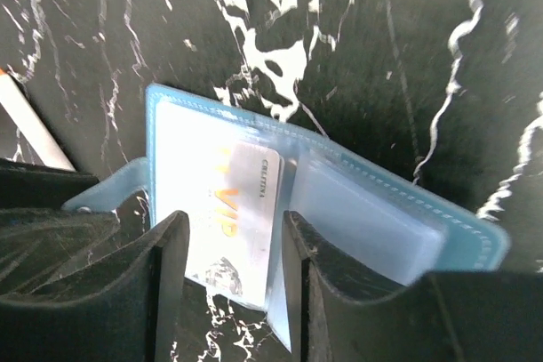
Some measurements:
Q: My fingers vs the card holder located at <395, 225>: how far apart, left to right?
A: right: 0.052 m
